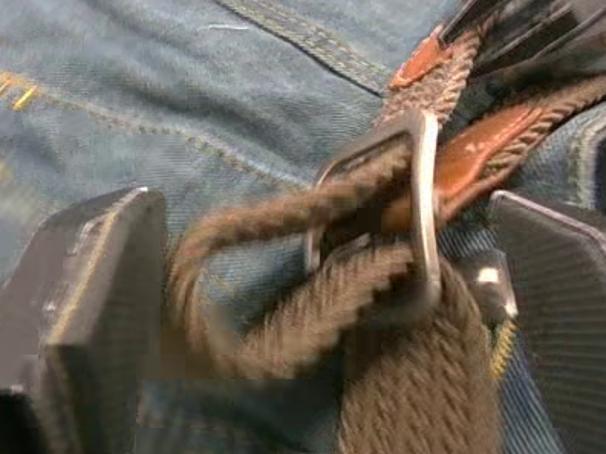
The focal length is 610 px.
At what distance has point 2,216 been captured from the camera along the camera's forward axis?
0.511 ft

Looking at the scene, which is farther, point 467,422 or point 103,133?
point 103,133

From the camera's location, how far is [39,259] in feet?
0.227

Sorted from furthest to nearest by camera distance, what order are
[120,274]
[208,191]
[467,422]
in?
[208,191], [467,422], [120,274]

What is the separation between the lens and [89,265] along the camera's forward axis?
0.068 metres

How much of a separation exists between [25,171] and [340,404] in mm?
107

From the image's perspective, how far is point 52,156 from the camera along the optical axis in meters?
0.168

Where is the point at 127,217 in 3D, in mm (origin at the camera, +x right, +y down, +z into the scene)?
(-23, -1, 78)

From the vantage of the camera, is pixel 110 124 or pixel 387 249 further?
pixel 110 124

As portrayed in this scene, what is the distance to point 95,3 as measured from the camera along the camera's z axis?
0.217 meters

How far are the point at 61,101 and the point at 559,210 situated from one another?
0.150m

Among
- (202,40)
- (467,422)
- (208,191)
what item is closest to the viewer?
(467,422)

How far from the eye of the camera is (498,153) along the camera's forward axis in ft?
0.449

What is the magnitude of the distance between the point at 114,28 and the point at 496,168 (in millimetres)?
144

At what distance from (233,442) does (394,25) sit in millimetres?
161

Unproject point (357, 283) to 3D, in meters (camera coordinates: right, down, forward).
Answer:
(0.010, 0.011, 0.118)

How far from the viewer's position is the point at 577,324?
0.078 metres

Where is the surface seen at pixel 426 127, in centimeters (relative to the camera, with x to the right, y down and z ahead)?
(2.4, -2.0, 12.1)

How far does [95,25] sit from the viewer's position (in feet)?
0.687

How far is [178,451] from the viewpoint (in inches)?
4.99

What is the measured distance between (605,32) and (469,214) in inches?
2.48

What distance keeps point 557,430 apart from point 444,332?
0.037m
